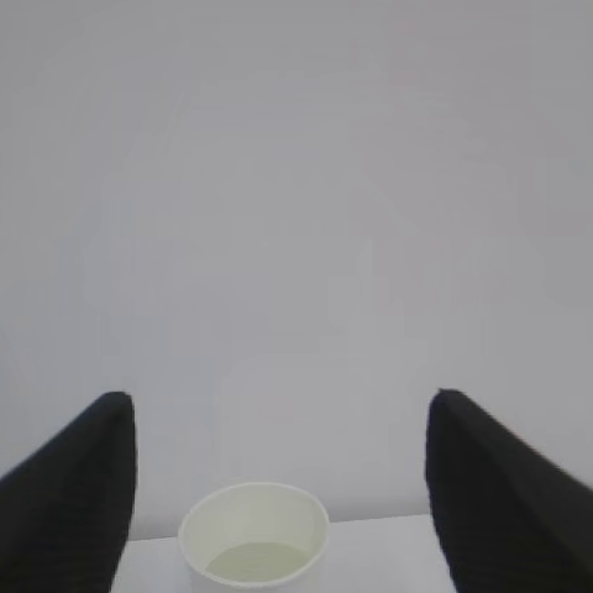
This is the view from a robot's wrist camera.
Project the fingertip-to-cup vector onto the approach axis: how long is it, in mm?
204
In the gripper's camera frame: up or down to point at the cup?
down
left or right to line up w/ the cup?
left
